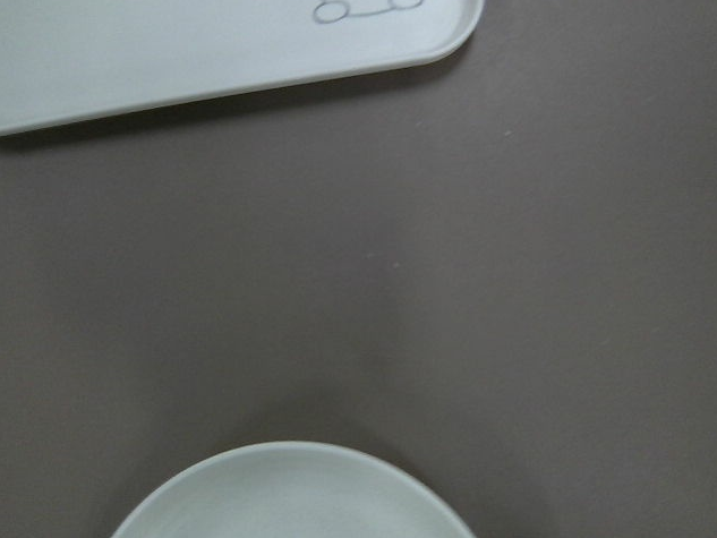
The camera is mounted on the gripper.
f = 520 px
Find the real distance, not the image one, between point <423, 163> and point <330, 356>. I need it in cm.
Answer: 11.0 centimeters
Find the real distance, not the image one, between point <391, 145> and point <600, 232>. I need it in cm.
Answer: 11.5 centimeters
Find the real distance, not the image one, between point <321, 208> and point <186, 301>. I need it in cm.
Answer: 8.5 centimeters
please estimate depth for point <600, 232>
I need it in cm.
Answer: 26.2 centimeters
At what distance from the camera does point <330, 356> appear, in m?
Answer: 0.264 meters
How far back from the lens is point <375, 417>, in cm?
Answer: 26.0 centimeters
